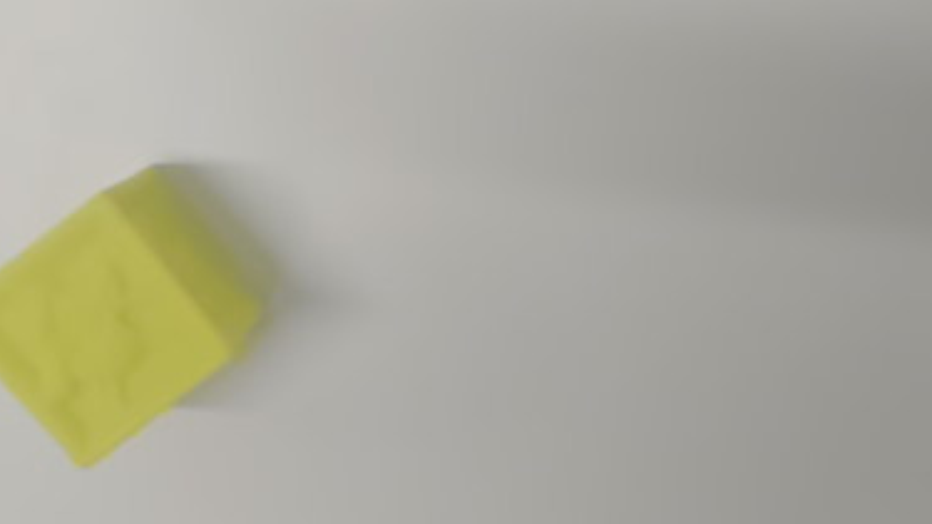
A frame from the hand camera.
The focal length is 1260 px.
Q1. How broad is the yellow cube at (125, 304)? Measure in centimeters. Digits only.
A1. 7.1

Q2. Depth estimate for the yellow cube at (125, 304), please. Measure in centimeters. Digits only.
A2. 32.6

